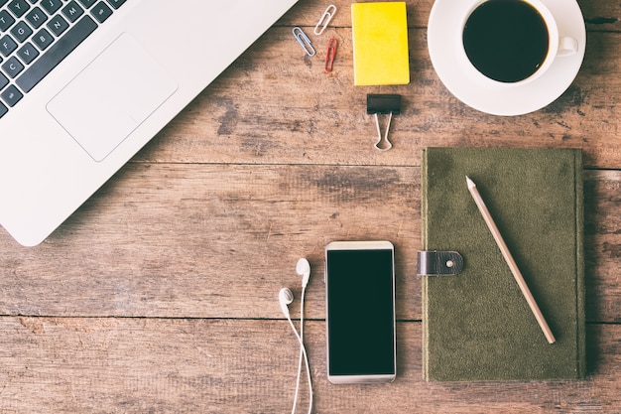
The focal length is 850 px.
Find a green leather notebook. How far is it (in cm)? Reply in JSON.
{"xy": [486, 281], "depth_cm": 82.6}
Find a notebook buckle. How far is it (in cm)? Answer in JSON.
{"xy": [439, 263], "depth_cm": 82.1}
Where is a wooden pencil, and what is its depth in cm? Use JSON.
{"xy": [510, 259], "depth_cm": 82.0}
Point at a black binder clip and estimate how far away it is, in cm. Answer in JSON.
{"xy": [383, 108], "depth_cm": 83.3}
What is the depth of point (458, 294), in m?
0.824
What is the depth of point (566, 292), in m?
0.828
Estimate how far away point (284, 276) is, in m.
0.846
